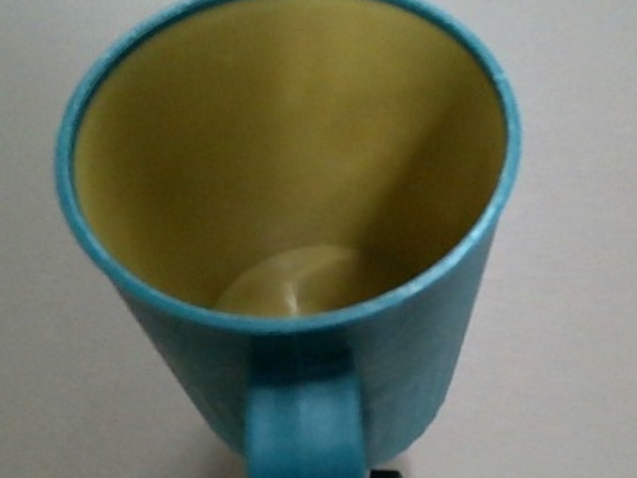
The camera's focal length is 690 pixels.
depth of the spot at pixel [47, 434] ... 25 cm
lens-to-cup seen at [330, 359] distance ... 11 cm
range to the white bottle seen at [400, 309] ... not found
